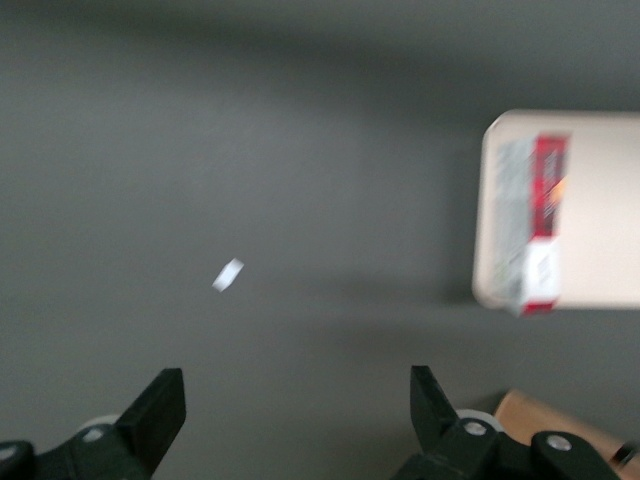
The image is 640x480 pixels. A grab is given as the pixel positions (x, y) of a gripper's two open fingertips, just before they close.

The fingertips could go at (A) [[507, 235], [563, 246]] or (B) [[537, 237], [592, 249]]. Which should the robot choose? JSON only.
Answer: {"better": "A", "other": "finger_hits_object"}

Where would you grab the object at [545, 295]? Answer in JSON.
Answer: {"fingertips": [[508, 224], [561, 227]]}

